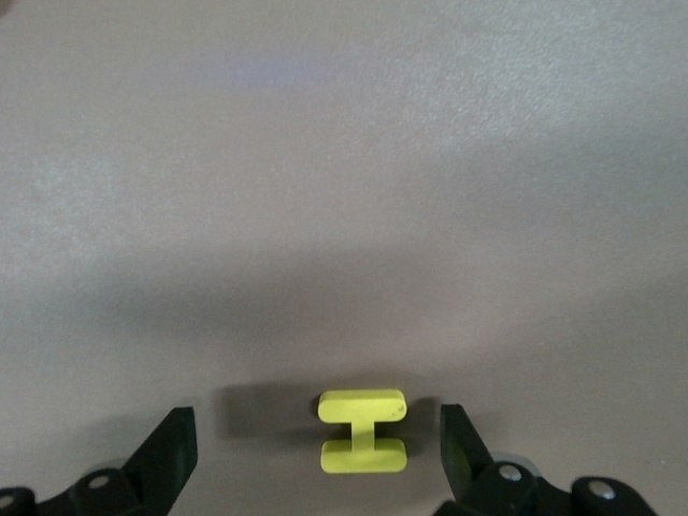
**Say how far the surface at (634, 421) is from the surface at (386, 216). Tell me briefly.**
Roughly 5 in.

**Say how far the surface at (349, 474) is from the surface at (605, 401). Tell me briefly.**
Roughly 4 in.

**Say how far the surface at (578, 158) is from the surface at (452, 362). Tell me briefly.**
Roughly 3 in.

